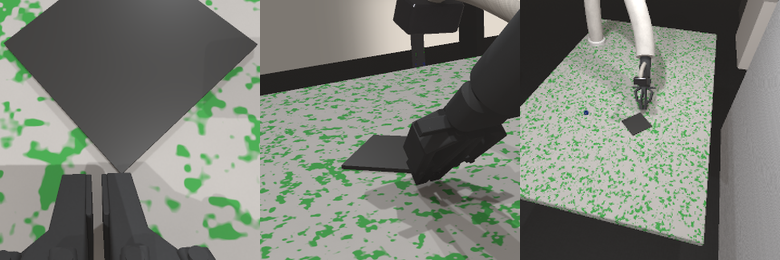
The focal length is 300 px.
Prompt: Would you say the tile at (x=128, y=55) lies more than 7 centimeters from where the camera is?
1: Yes
2: No
Response: 1: Yes

Prompt: Would you say the spot at pixel (x=117, y=28) lies more than 20 centimeters from where the camera is?
1: Yes
2: No
Response: 2: No

Prompt: Would you say the spot at pixel (x=36, y=134) lies more than 5 centimeters from where the camera is?
1: No
2: Yes
Response: 2: Yes

Prompt: Would you say the spot at pixel (x=106, y=42) lies more than 9 centimeters from where the camera is?
1: No
2: Yes
Response: 2: Yes

